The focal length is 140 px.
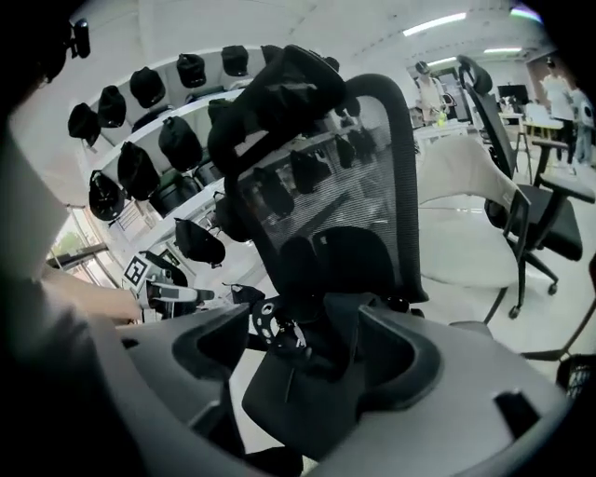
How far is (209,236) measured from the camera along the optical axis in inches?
19.57

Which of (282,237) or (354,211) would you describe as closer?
(354,211)

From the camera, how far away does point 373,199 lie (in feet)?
0.834

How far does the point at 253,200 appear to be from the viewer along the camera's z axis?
0.404 m

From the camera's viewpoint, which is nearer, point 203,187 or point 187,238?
point 187,238

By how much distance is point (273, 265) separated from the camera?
45.6 centimetres

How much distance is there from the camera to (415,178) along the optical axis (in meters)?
0.198

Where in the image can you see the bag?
[292, 331]

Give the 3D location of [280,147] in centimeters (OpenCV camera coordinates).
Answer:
(-4.8, -22.1, 30.6)

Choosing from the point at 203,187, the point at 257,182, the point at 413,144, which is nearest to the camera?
the point at 413,144

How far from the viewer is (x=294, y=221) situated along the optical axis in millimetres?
364

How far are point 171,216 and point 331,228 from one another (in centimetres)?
62.8

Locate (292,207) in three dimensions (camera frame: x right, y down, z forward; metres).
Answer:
(-0.019, -0.080, 0.352)

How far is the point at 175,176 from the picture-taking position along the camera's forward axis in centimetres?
57.0

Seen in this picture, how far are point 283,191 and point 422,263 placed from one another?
56.1cm

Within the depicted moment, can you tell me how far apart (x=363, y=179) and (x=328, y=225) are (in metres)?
0.128

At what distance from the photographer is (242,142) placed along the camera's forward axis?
0.978 feet

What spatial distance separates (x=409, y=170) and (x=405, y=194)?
0.146 feet
